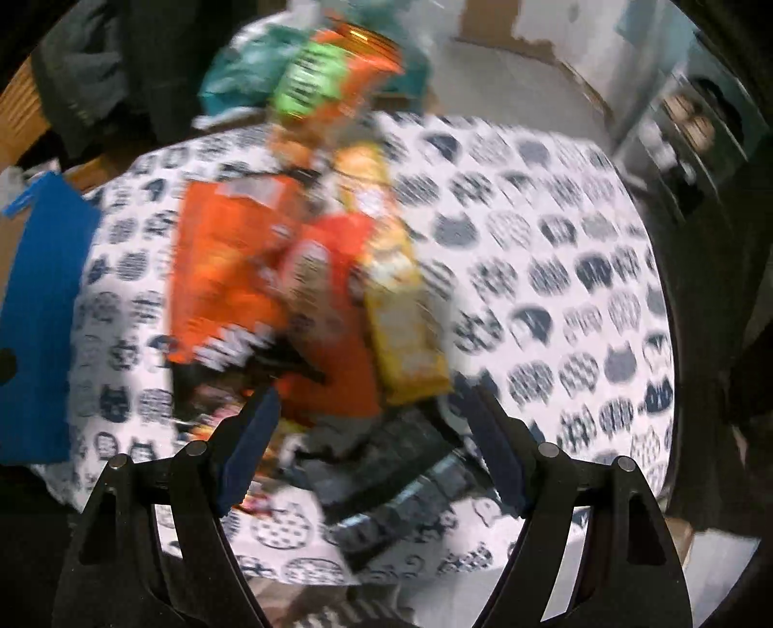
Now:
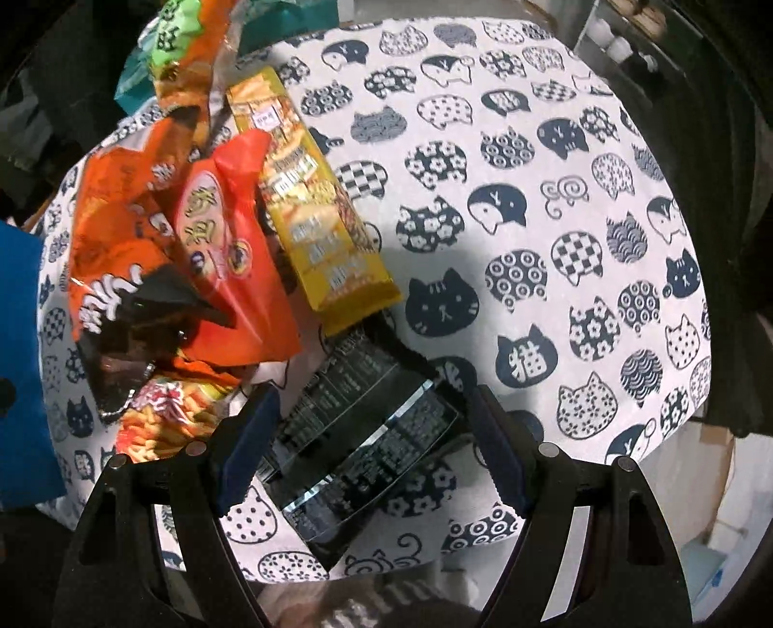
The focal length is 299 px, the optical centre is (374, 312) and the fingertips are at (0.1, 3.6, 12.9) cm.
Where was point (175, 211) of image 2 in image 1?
[281, 268]
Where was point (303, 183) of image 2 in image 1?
[393, 278]
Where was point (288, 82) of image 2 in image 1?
[386, 161]
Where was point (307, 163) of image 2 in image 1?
[399, 259]
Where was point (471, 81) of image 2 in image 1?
[536, 205]
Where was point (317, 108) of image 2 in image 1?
[407, 197]
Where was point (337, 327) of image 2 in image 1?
[400, 399]
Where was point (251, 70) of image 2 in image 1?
[353, 134]
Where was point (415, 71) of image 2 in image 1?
[493, 184]
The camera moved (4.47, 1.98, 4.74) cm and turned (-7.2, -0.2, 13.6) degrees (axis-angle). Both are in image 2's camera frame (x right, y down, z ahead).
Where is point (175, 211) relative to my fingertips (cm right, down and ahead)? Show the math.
Same point in image 1: (281, 268)
Lens distortion: too large to triangulate
Estimated depth ≈ 13.5 cm
Right of the camera ≈ -11.3 cm
Down from the camera ≈ -5.8 cm
From the fingertips = (right, down, depth) - fingertips = (-11.3, -5.8, 13.5) - (0.1, 3.6, 12.9) = (-11.4, -9.4, 0.6) cm
Would the fingertips close on that exact spot? no
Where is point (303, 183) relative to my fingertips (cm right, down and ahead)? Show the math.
Same point in image 1: (393, 278)
Lens distortion: too large to triangulate
Estimated depth ≈ 14.8 cm
Right of the camera ≈ -3.9 cm
Down from the camera ≈ -7.0 cm
From the fingertips = (right, down, depth) - fingertips = (-3.9, -7.0, 14.8) - (0.1, 3.6, 12.9) = (-4.0, -10.6, 1.9) cm
Would the fingertips close on that exact spot? no
